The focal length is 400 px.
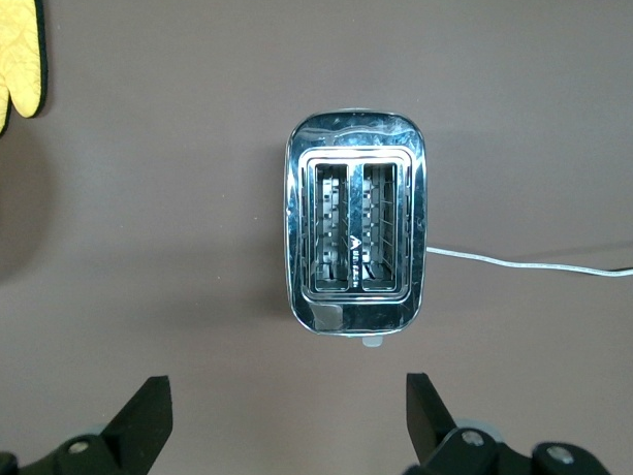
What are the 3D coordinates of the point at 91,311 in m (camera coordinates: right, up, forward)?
(-0.360, -0.118, 0.635)

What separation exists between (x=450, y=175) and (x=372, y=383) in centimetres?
35.0

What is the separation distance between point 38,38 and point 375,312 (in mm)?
617

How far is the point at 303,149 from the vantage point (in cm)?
42.1

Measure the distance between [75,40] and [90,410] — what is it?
22.99 inches

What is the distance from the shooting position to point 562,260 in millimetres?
612

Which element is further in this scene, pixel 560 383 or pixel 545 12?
pixel 560 383

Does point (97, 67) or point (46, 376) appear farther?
point (46, 376)

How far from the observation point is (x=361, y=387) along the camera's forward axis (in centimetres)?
64.3

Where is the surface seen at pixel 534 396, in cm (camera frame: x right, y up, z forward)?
(35.1, -25.5, 63.9)

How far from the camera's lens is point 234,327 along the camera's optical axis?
0.635m

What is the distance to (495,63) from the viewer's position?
1.904 ft

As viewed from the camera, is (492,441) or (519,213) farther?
(519,213)

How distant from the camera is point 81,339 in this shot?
64.0 centimetres

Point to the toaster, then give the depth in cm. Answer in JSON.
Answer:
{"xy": [355, 234], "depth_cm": 43.3}

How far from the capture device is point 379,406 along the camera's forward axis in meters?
0.647

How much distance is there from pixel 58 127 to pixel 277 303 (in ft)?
1.409

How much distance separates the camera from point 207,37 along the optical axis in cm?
58.4
